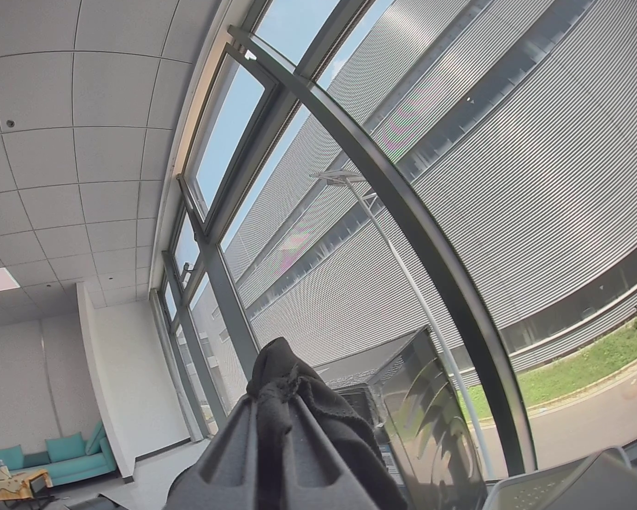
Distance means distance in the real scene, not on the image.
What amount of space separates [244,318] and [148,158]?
1819mm

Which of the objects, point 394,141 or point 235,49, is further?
point 235,49

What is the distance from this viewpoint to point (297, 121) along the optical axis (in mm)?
1222

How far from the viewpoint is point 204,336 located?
9.163 feet

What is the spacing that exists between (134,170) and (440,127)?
8.335ft

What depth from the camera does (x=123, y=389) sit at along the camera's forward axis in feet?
10.518

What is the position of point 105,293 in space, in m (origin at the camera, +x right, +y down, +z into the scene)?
(-3.995, 0.717, 3.401)

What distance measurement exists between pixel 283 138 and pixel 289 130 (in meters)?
0.071

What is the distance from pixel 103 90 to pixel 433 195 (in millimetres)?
2230

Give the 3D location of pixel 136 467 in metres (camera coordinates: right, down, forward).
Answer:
(-2.888, 3.651, 2.394)

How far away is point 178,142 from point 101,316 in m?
4.260

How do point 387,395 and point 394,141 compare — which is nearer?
point 387,395

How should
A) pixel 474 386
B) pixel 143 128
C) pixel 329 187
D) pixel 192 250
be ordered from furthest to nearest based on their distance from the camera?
pixel 192 250
pixel 143 128
pixel 329 187
pixel 474 386

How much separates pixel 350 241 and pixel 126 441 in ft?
16.103

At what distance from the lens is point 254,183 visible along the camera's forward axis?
159.5cm

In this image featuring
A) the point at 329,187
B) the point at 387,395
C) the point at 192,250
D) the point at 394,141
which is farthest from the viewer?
the point at 192,250

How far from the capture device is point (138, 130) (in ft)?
5.211

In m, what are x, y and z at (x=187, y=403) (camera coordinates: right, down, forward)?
(-2.506, 3.004, 3.812)

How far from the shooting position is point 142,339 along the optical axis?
3950 mm

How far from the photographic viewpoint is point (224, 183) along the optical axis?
1605 mm

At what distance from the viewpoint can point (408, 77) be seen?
2.635ft

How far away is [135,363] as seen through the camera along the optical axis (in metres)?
3.613
